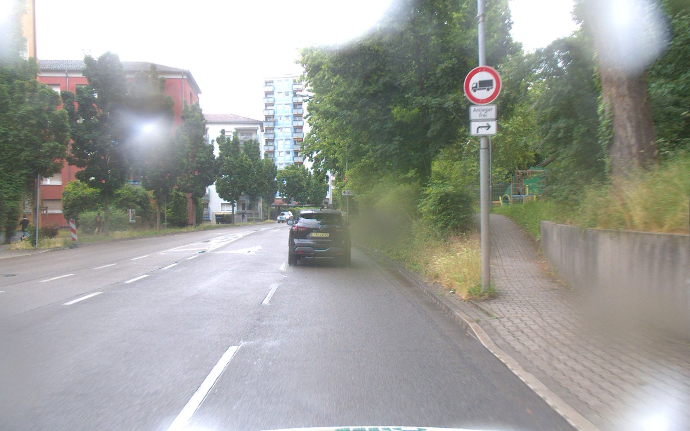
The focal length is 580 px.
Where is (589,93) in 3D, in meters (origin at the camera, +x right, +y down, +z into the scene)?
(4.41, -2.08, 10.71)

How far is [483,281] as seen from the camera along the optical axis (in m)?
9.72

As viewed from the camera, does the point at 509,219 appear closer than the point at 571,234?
No

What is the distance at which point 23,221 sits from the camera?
29.1 meters

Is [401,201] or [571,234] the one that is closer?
[571,234]

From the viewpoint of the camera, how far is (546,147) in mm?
11713

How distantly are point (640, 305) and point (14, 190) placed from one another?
103ft

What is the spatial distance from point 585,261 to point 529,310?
1937mm

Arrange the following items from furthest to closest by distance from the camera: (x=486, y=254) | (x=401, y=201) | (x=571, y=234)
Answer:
(x=401, y=201)
(x=486, y=254)
(x=571, y=234)

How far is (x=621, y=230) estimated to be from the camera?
7929 mm

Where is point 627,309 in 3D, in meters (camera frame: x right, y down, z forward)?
(3.69, 1.24, 7.74)

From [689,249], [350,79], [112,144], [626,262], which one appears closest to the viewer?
[689,249]

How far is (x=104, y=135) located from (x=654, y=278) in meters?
33.3

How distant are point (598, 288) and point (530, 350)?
302 cm

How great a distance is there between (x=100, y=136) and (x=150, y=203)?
59.0 feet

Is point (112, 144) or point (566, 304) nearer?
point (566, 304)

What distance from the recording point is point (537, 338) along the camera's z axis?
6.84 m

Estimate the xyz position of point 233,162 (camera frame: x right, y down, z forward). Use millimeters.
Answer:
(-13883, -5642, 68654)

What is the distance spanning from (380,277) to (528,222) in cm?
526

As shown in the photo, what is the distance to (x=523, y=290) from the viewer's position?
9560mm

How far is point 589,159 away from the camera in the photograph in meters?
11.6

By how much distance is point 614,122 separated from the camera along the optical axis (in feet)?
30.3

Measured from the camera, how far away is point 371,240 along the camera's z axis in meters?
25.7
